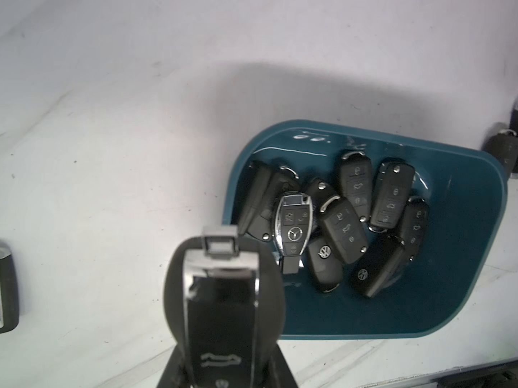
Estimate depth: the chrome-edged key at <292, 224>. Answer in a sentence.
The estimated depth of the chrome-edged key at <292, 224> from the camera is 8.5 in.
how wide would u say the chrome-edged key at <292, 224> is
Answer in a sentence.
Width-wise, the chrome-edged key at <292, 224> comes in at 1.3 in.
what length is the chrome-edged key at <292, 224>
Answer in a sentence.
Taking its longest dimension, the chrome-edged key at <292, 224> measures about 2.9 in.
